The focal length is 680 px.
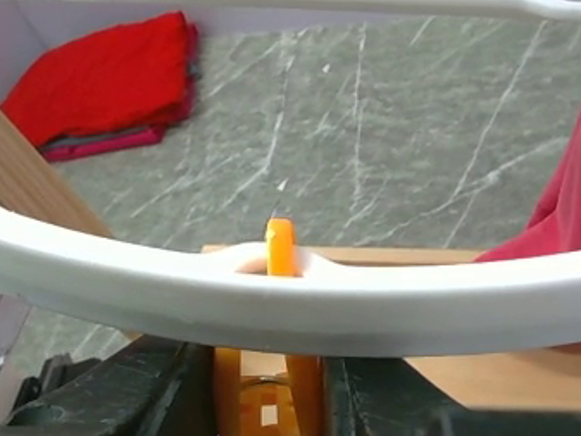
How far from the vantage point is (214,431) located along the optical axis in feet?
0.410

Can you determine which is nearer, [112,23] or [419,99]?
[419,99]

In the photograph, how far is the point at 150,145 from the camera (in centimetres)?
90.9

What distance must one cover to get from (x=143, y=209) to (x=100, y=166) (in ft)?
0.417

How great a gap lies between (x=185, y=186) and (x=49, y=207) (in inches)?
15.02

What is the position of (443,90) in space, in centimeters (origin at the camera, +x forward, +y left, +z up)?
(78.3, -17.8, 14.8)

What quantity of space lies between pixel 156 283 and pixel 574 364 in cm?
52.0

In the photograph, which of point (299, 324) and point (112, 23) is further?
point (112, 23)

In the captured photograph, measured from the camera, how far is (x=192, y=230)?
2.573 ft

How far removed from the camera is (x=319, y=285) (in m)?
0.088

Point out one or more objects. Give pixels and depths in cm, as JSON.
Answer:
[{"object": "orange peg", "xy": [266, 392], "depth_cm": 11.7}]

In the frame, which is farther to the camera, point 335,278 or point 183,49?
point 183,49

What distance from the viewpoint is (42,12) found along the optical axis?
43.82 inches

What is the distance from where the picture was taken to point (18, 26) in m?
1.123

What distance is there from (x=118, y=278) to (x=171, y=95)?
2.702 feet

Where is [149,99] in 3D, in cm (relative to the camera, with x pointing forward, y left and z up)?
(89.8, 18.8, 15.8)

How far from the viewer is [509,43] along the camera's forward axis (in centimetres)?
79.2

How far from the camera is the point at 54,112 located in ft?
3.145
